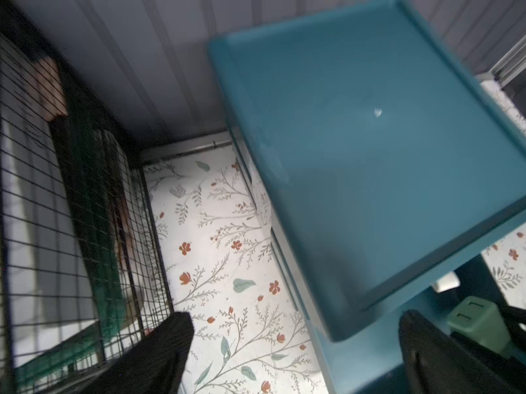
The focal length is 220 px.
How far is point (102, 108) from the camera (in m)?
0.306
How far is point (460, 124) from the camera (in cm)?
15.7
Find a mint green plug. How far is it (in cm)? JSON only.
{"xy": [478, 317], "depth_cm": 18.4}
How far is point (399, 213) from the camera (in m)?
0.130
